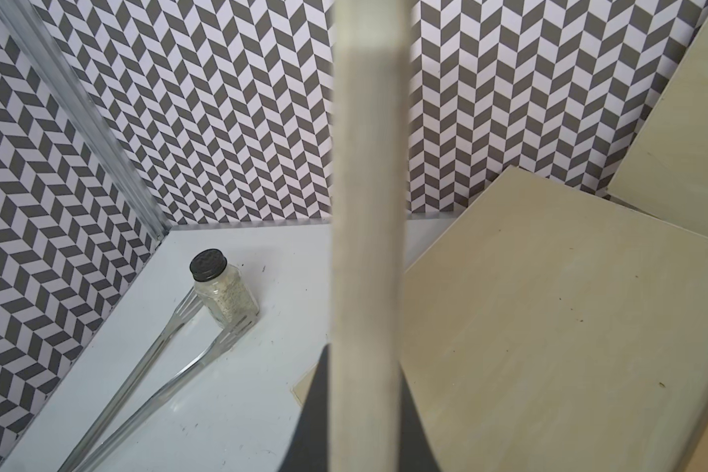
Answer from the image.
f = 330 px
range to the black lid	43.5 cm.
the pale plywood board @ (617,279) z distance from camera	32.5 cm.
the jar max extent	10.2 cm.
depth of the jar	43.6 cm.
